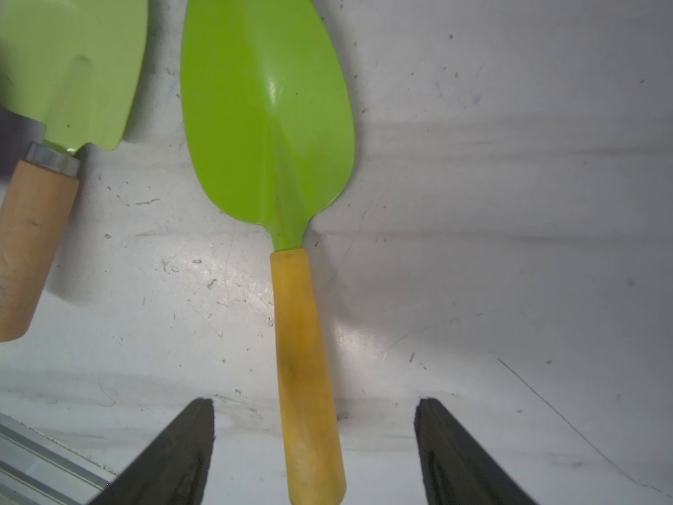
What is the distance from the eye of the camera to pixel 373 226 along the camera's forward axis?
129mm

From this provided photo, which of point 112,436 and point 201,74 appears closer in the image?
point 201,74

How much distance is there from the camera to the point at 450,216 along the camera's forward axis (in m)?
0.126

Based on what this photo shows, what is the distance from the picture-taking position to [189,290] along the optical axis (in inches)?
5.56

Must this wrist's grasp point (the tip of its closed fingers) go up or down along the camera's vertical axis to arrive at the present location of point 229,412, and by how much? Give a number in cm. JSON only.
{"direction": "down", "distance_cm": 3.2}

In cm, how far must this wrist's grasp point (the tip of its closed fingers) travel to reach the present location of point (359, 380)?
5.2

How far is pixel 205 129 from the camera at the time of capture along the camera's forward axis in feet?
0.379

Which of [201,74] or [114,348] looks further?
[114,348]

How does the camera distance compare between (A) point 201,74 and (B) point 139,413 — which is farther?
(B) point 139,413

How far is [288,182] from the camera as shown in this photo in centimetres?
12.0

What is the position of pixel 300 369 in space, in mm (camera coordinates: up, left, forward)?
(-44, 15, 112)

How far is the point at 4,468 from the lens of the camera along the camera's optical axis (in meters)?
0.176

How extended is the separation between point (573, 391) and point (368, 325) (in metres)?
0.095

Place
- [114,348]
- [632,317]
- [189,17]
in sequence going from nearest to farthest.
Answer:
[189,17] → [632,317] → [114,348]

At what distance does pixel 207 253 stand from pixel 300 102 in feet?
0.260

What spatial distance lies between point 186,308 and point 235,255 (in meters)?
0.040

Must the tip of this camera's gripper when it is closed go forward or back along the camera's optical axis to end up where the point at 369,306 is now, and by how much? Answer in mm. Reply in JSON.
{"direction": "forward", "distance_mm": 41}

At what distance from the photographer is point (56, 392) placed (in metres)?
0.161

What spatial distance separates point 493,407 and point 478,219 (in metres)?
0.085

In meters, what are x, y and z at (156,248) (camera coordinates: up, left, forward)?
(0.002, 0.093, 0.138)

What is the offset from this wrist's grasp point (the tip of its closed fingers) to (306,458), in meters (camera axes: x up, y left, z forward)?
(-0.025, 0.005, 0.016)

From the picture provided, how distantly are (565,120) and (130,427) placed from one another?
26.1 centimetres

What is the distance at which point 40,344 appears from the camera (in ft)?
0.511

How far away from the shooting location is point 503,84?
115 millimetres

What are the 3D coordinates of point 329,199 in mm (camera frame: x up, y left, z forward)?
(21, 3, 124)

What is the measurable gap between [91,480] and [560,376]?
0.277 m

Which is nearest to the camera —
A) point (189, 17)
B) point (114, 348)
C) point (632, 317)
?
point (189, 17)
